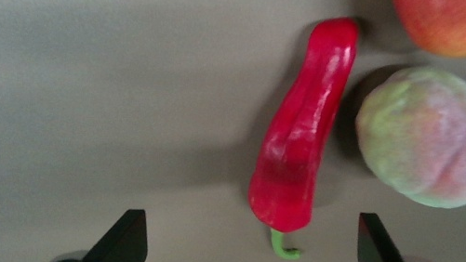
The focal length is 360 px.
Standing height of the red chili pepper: 4 cm.
